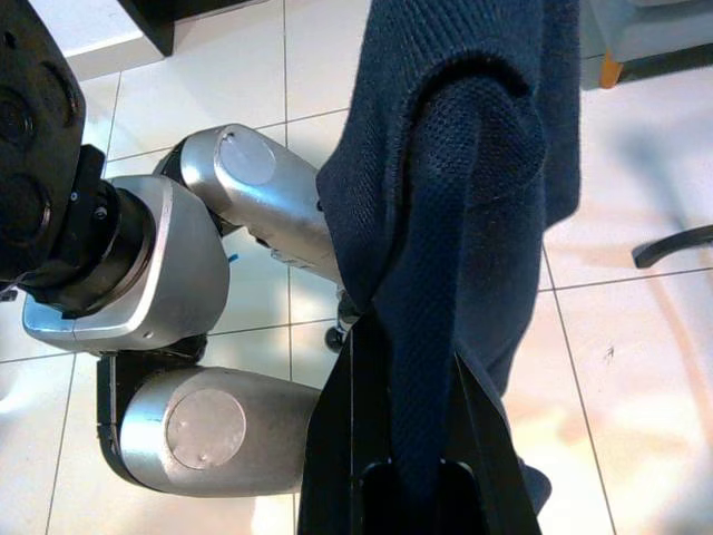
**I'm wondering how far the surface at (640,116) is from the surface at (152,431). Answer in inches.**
~39.6 in

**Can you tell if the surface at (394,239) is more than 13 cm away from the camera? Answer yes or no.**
no

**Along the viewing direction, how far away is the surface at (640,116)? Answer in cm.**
~89.4 cm

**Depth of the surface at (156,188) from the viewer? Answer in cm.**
~28.4 cm

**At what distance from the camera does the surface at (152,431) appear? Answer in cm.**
~26.9 cm

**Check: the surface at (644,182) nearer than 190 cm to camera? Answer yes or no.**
yes

